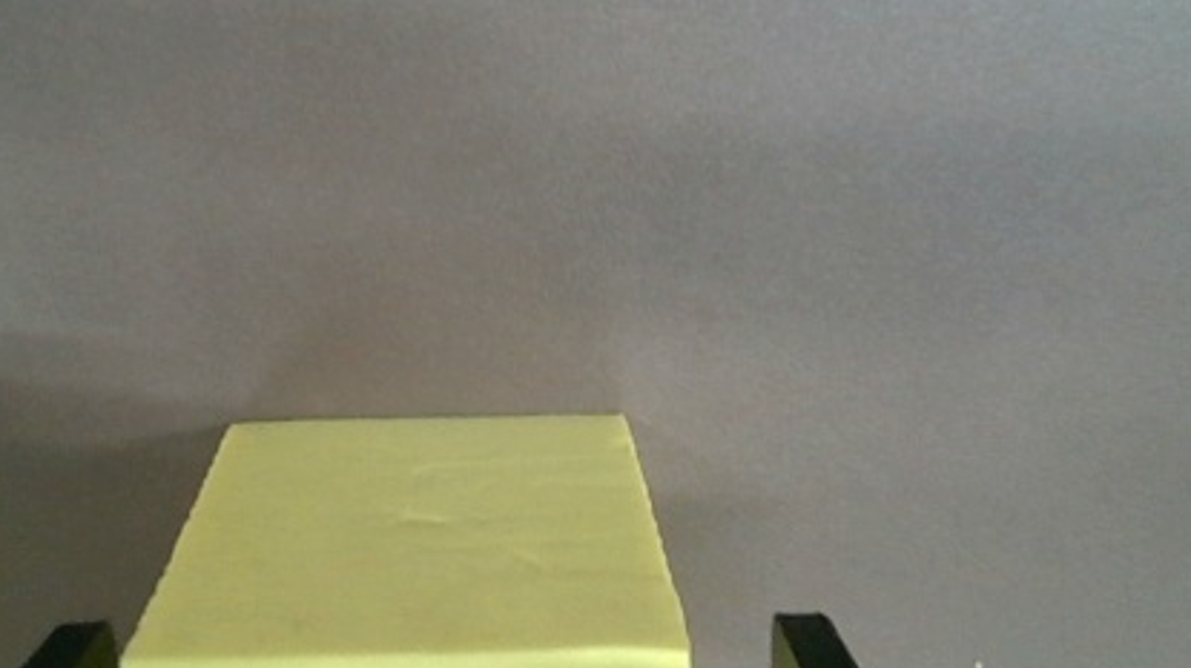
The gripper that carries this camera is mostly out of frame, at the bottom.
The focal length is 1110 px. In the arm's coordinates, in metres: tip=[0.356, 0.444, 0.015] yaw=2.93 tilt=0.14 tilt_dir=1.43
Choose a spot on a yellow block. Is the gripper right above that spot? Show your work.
Yellow block: at (411, 663)
Where the gripper would land: (447, 637)
Gap right in the picture ≈ -0.001 m
Gap up in the picture ≈ 0.025 m (as if seen from straight overhead; perspective puts the point's pixel below the landing spot)
Picture right, in the arm's axes = (cos(yaw), sin(yaw)) = (cos(2.93), sin(2.93)) = (-0.978, 0.210)
Picture up, in the arm's axes = (-sin(yaw), cos(yaw)) = (-0.210, -0.978)
Move = gap right × picture right + gap up × picture up = -0.001 × (-0.978, 0.210) + 0.025 × (-0.210, -0.978) = (-0.004, -0.025) m
Target = tip + move = (0.356, 0.444) + (-0.004, -0.025) = (0.352, 0.419) m
Length of the move = √((-0.004)² + (-0.025)²) = 0.025 m
Lined up (within 0.02 m)? 0.025 ≥ 0.02, so no
